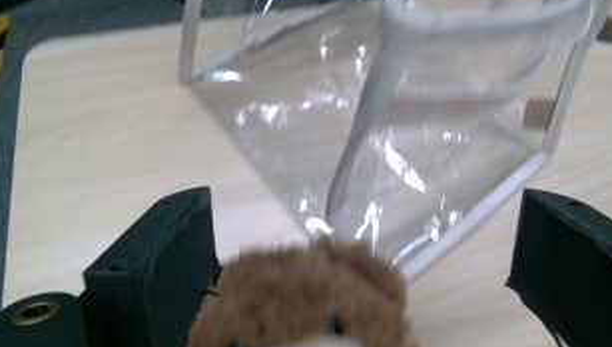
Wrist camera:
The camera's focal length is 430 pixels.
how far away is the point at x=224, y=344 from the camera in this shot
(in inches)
6.3
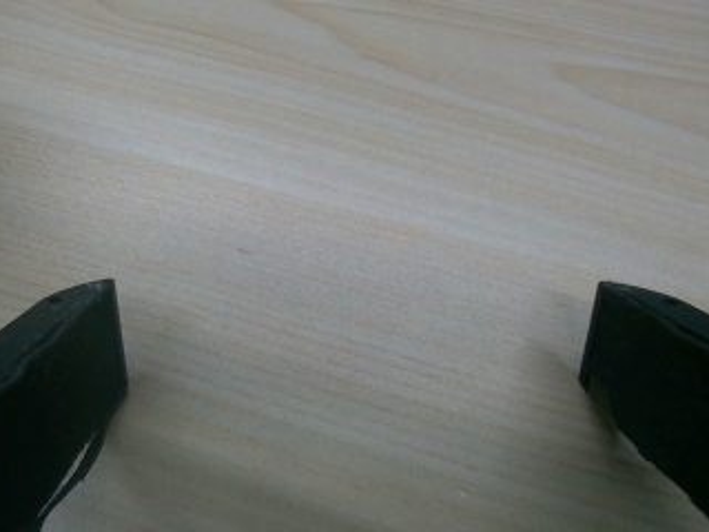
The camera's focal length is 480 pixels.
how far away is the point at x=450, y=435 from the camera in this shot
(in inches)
3.8
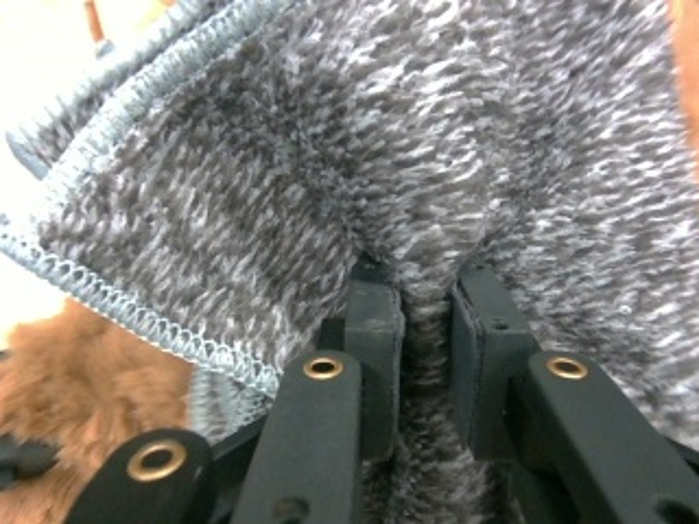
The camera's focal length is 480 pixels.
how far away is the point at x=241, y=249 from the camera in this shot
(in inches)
4.1
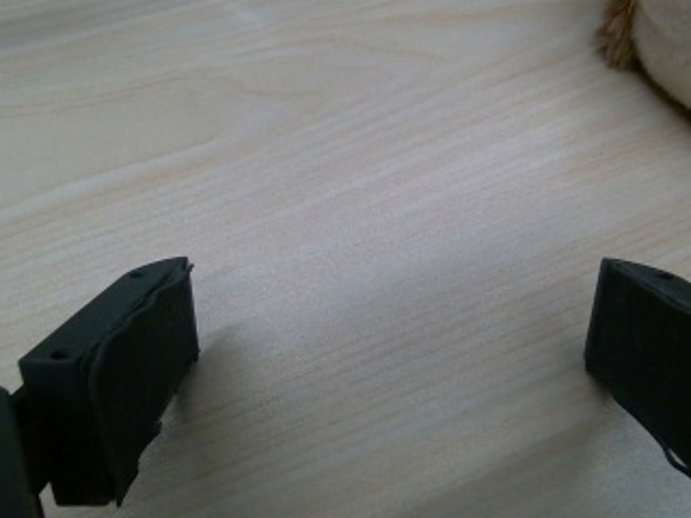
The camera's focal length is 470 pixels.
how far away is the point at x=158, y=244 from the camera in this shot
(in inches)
4.6
